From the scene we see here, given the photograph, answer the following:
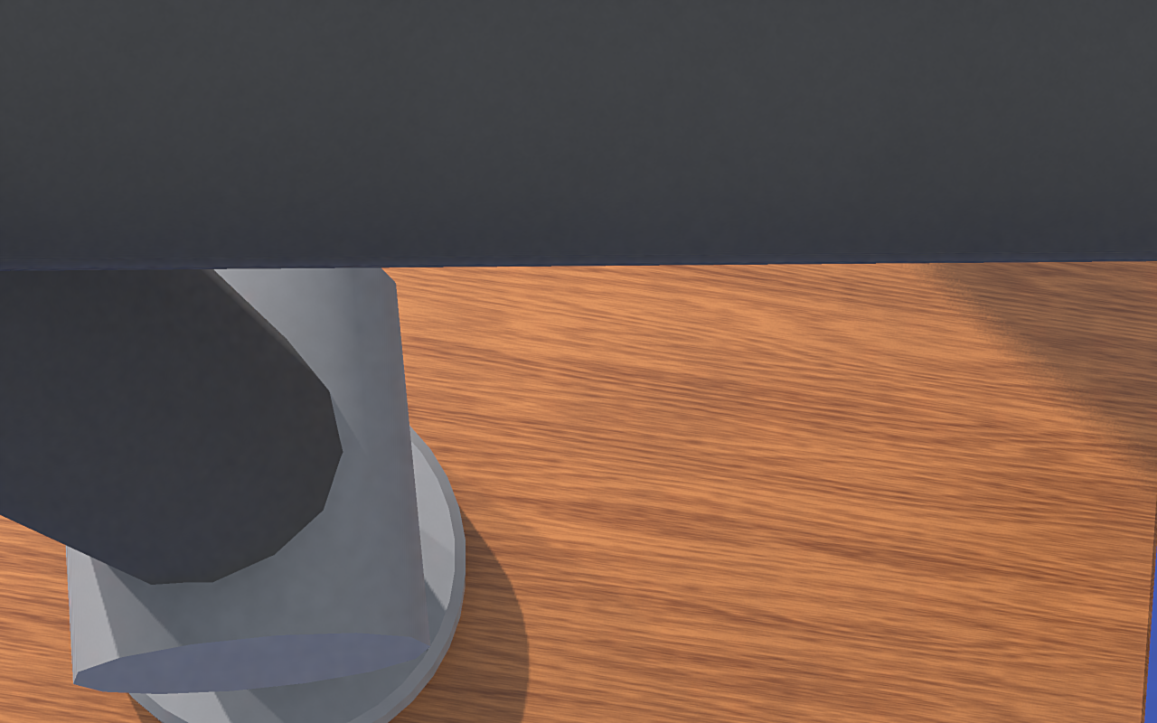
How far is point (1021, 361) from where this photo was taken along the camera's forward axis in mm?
915

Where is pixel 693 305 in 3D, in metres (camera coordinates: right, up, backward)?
(0.046, 0.022, -0.915)

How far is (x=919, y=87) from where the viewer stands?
15.26 inches

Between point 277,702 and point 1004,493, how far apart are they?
0.960 ft

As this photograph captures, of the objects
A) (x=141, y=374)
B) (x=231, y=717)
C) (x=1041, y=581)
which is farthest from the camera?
(x=1041, y=581)

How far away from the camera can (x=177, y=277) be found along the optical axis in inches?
20.99

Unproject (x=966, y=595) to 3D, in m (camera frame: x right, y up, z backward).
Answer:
(0.150, -0.090, -0.889)

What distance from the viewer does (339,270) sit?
0.695 meters

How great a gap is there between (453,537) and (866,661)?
6.56 inches

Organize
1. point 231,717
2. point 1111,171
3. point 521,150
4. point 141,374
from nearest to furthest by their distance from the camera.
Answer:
point 521,150 → point 1111,171 → point 141,374 → point 231,717

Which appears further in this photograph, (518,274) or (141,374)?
(518,274)

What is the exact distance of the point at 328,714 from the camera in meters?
0.831

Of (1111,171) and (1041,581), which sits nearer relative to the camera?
(1111,171)

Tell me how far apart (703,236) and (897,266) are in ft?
1.758

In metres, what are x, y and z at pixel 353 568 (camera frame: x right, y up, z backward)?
(-0.065, -0.060, -0.668)

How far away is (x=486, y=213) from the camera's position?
1.243 feet

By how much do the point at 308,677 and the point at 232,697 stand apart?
0.329ft

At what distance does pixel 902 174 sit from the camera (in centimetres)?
39.6

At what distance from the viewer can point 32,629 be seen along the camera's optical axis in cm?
86.8

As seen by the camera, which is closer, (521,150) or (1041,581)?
(521,150)

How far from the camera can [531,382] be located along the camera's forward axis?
2.963 ft

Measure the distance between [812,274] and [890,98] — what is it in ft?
1.758

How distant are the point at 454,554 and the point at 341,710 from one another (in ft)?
0.230
